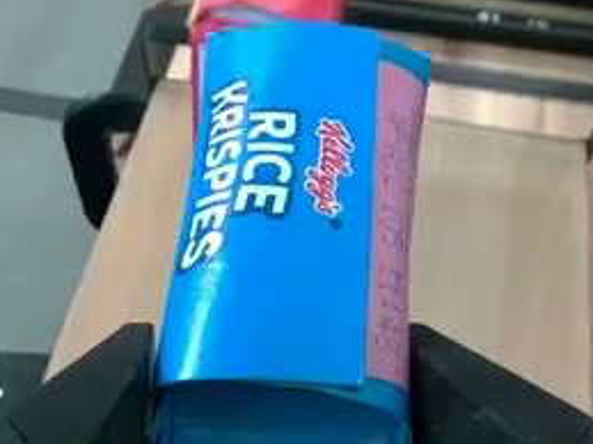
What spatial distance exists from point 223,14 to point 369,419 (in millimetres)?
133

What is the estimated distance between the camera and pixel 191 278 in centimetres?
9.6

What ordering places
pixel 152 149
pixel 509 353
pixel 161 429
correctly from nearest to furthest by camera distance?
pixel 161 429 < pixel 509 353 < pixel 152 149

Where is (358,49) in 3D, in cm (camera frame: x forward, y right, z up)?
(11.5, 0.9, 2.6)

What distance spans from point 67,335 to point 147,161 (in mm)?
88

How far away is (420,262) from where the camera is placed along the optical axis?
0.995 feet

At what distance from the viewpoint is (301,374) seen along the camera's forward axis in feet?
0.288

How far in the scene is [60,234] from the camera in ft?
4.832

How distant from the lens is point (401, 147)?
111 millimetres

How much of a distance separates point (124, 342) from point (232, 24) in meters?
0.121

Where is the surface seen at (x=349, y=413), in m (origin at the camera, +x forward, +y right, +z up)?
(0.093, 0.006, -0.024)

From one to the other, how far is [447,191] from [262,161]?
230mm

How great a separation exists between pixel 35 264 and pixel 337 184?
1.433 meters

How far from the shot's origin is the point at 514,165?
13.10 inches

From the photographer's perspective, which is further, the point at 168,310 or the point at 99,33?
the point at 99,33

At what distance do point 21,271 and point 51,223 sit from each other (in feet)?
0.400

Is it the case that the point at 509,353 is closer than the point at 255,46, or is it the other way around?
the point at 255,46

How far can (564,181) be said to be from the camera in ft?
1.080

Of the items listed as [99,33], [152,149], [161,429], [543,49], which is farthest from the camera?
[99,33]

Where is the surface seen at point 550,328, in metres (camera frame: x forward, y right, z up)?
(0.291, 0.095, -0.040)

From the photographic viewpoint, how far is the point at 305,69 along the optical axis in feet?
0.366

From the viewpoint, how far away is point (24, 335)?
1346 mm

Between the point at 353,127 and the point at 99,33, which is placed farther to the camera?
the point at 99,33
